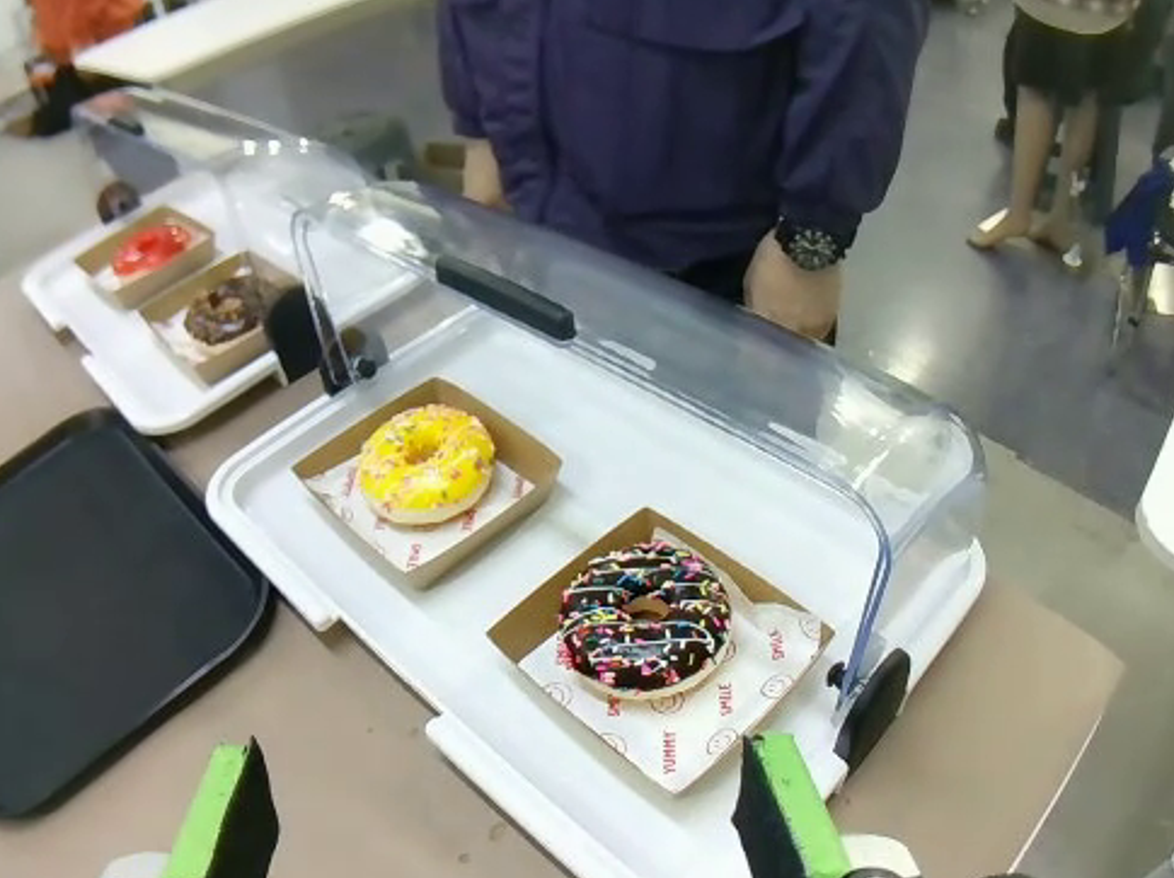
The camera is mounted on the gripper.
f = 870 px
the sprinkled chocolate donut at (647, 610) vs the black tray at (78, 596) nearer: The sprinkled chocolate donut
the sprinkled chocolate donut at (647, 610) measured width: 91 mm
